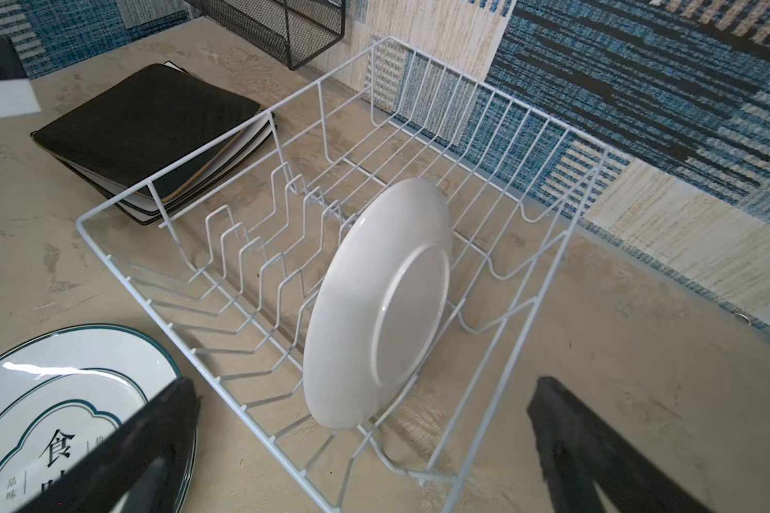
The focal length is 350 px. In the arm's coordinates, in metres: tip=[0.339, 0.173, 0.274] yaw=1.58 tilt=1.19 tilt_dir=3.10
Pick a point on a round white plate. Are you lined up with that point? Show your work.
Round white plate: at (23, 419)
Spot straight below the gripper: (324, 490)
Offset right in the picture: about -0.246 m
Offset up in the picture: about 0.042 m
Picture right, in the arm's axes = (cos(yaw), sin(yaw)) = (cos(1.58), sin(1.58)) = (-0.009, 1.000)
Picture up, in the arm's axes = (-sin(yaw), cos(yaw)) = (-1.000, -0.009)
Move = offset right * picture right + offset up * picture up = -0.246 * (-0.009, 1.000) + 0.042 * (-1.000, -0.009) = (-0.040, -0.246) m
Target = tip + move = (0.339, 0.173) + (-0.040, -0.246) = (0.299, -0.073) m
Distance to move = sqrt((-0.040)^2 + (-0.246)^2) = 0.249 m
Lined up (within 0.02 m)? 0.249 >= 0.02, so no
